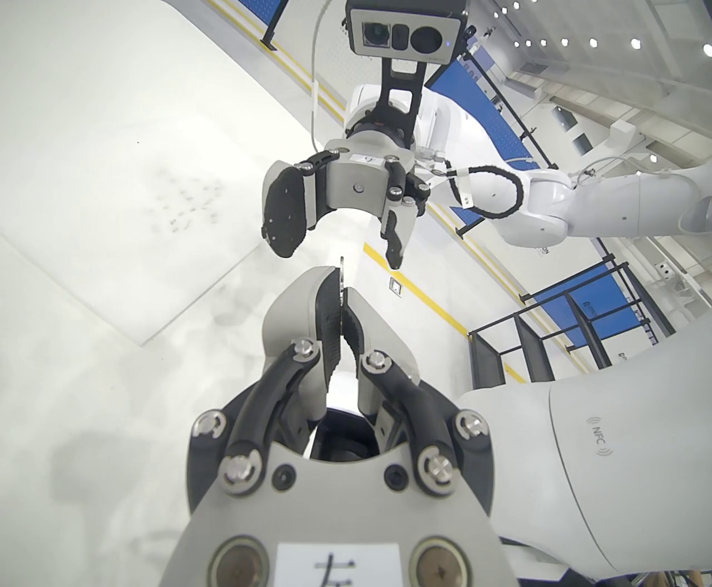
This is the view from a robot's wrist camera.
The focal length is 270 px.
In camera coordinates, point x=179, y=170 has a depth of 305 millimeters.
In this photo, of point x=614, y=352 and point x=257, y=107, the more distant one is point x=614, y=352.
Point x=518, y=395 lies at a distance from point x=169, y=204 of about 488 millimeters.
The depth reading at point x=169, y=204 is 278 millimeters.
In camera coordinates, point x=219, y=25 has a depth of 2063 millimeters.
